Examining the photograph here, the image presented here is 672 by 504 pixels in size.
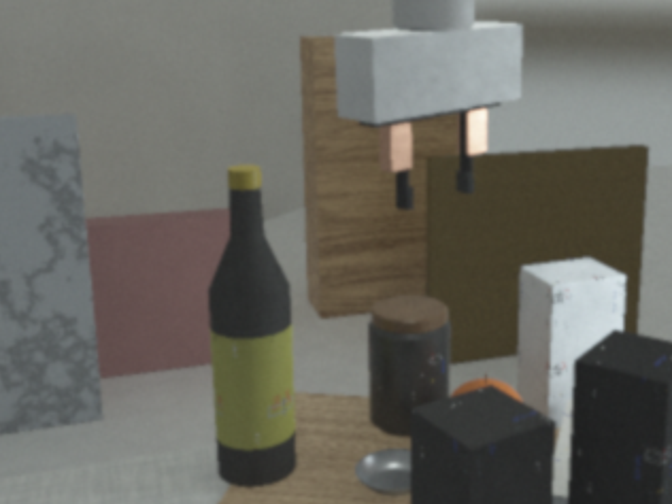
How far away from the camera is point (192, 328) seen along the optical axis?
2.906m

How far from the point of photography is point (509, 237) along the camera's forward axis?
279.7 cm

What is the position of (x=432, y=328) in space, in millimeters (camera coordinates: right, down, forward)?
(101, 79, 926)

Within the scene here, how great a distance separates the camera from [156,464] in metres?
0.932

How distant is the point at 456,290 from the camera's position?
2802 millimetres

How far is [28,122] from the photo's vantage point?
235.2 cm

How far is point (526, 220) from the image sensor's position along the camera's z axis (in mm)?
2795

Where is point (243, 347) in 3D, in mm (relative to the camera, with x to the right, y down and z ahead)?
(-82, 87, 838)

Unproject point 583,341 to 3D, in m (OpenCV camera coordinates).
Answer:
(0.265, 0.096, 0.937)

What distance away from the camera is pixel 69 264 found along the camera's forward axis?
2.472 meters

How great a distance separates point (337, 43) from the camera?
0.615 m

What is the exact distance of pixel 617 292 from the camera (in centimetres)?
93.4
